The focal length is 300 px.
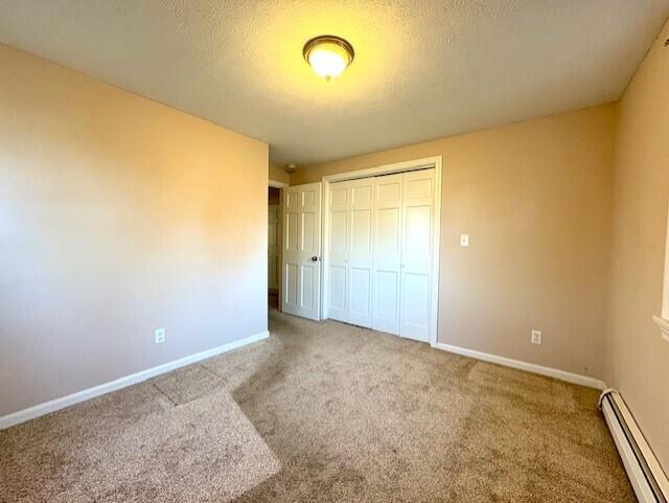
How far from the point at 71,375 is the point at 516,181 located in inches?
152

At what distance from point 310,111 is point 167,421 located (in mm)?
2550

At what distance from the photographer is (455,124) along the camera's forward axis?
281 centimetres

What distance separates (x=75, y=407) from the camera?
203 cm

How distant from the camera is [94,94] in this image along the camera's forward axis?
6.94ft

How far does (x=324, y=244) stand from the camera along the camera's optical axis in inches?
166

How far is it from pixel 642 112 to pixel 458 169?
55.4 inches

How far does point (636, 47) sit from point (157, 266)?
354 cm

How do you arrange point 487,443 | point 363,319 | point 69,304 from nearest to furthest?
point 487,443, point 69,304, point 363,319

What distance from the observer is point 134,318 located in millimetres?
2379

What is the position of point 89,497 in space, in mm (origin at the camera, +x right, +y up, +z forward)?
(-1095, -1097, 1328)

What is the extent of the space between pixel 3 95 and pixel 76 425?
2027mm

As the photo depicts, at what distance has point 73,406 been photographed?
6.68 ft

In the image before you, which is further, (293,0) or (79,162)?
(79,162)

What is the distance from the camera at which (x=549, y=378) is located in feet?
8.38

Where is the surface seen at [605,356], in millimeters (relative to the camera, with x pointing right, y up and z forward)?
(2133, -822, 2338)

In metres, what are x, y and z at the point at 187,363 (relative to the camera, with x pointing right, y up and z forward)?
(-1.35, -1.03, 2.73)

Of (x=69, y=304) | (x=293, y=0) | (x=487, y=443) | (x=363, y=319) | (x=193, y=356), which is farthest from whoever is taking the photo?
(x=363, y=319)

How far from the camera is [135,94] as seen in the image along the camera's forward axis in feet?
7.62

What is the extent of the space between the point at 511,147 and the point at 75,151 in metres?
3.50

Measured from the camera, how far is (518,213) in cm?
272

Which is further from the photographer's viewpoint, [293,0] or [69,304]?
[69,304]

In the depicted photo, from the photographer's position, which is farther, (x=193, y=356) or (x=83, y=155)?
(x=193, y=356)
